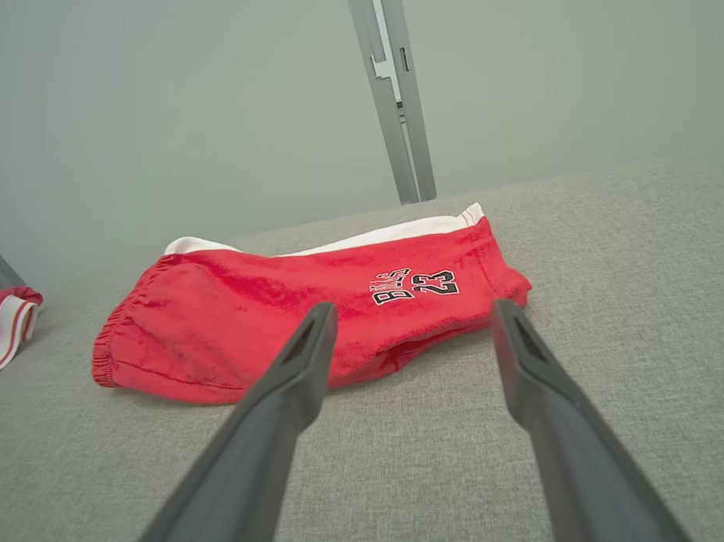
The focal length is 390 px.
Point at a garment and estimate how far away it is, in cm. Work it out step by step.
Pixel: (412, 277)
Edge pixels: (101, 332), (529, 283)
Size in pixels = sqrt((529 - 101)^2 + (332 - 283)^2) = 431 px
True size: about 29.6 cm
Distance = focal length * true size / size in pixels = 390 * 29.6 / 431 = 26.8 cm
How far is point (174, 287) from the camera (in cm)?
28.4
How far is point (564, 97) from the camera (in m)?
0.661
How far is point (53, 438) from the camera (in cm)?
26.1
